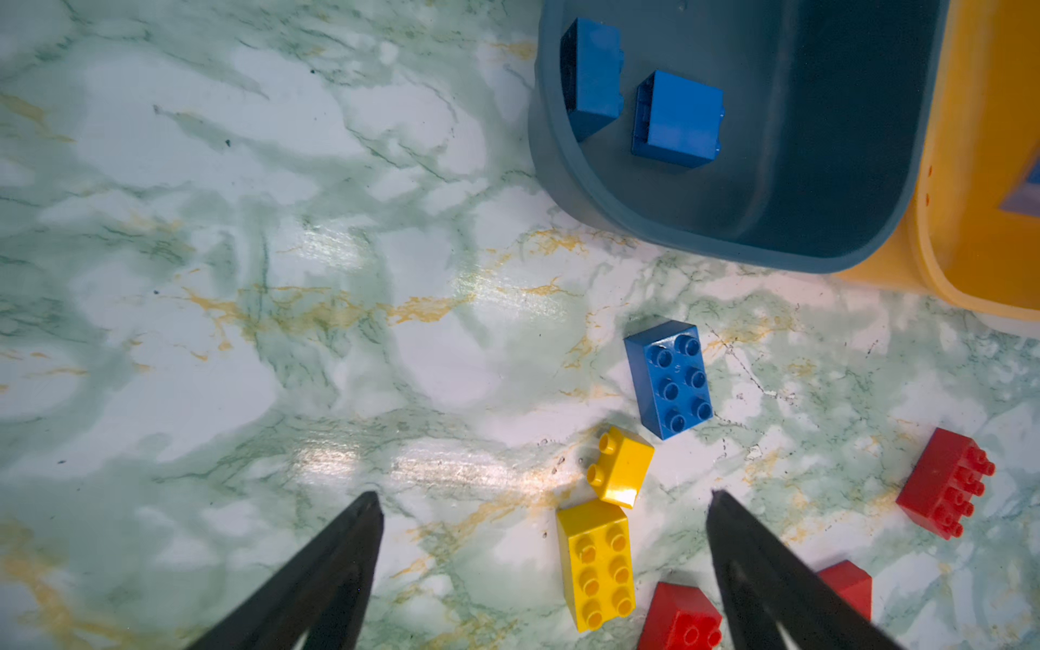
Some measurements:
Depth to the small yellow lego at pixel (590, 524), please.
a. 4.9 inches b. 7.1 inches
b
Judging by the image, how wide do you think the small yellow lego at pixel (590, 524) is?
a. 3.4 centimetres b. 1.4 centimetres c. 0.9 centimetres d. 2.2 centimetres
a
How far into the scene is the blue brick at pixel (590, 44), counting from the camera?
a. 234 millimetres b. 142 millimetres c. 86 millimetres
b
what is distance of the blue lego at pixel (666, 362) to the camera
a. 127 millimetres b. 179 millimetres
b
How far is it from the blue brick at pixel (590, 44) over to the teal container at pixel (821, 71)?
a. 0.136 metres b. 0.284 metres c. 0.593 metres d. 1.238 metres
a
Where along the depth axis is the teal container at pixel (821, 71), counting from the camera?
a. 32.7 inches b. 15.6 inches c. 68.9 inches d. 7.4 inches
d
